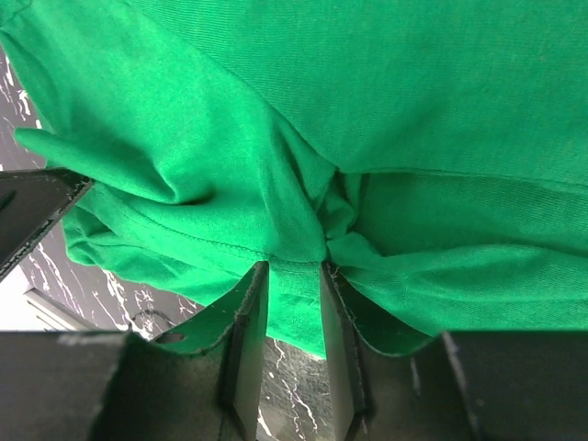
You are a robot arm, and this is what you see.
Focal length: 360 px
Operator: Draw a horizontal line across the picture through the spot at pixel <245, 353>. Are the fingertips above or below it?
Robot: Above.
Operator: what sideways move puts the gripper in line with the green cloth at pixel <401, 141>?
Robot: Right 3.1 cm.
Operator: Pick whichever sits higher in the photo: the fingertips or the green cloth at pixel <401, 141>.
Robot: The green cloth at pixel <401, 141>.
